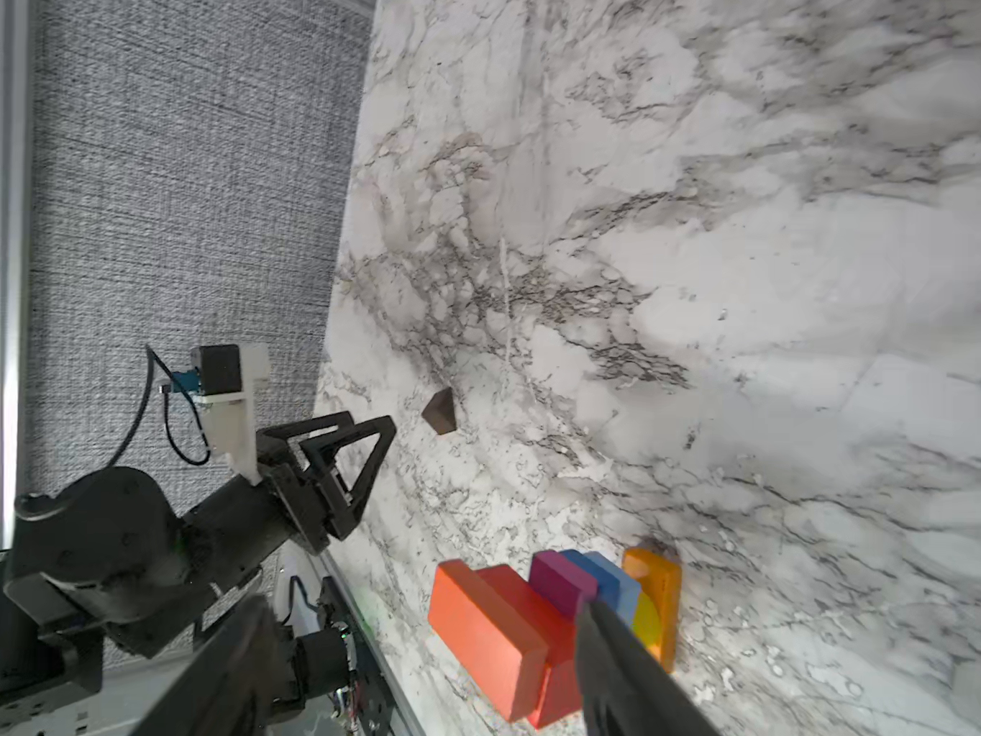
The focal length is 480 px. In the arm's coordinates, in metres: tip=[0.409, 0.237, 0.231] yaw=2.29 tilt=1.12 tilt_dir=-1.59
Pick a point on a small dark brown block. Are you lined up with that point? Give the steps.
Small dark brown block: pixel (439, 412)
Where the gripper would land if lowered straight down: (827, 521)
Offset right in the picture: about -0.289 m
Offset up in the picture: about 0.062 m
Picture right, in the arm's axes = (cos(yaw), sin(yaw)) = (cos(2.29), sin(2.29)) = (-0.659, 0.752)
Picture up, in the arm's axes = (-sin(yaw), cos(yaw)) = (-0.752, -0.659)
Move = offset right * picture right + offset up * picture up = -0.289 * (-0.659, 0.752) + 0.062 * (-0.752, -0.659) = (0.144, -0.258) m
Target = tip + move = (0.409, 0.237) + (0.144, -0.258) = (0.553, -0.021) m
Distance to move = sqrt(0.144^2 + (-0.258)^2) = 0.295 m
Lined up (within 0.02 m)? 0.295 >= 0.02, so no
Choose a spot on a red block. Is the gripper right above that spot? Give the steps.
Red block: pixel (481, 628)
Where the gripper would land if lowered straight down: (827, 521)
Offset right in the picture: about -0.083 m
Offset up in the picture: about -0.039 m
Picture right, in the arm's axes = (cos(yaw), sin(yaw)) = (cos(2.29), sin(2.29)) = (-0.659, 0.752)
Picture up, in the arm's axes = (-sin(yaw), cos(yaw)) = (-0.752, -0.659)
Move = offset right * picture right + offset up * picture up = -0.083 * (-0.659, 0.752) + (-0.039) * (-0.752, -0.659) = (0.084, -0.037) m
Target = tip + move = (0.409, 0.237) + (0.084, -0.037) = (0.493, 0.200) m
Distance to move = sqrt(0.084^2 + (-0.037)^2) = 0.092 m
Lined up (within 0.02 m)? 0.092 >= 0.02, so no
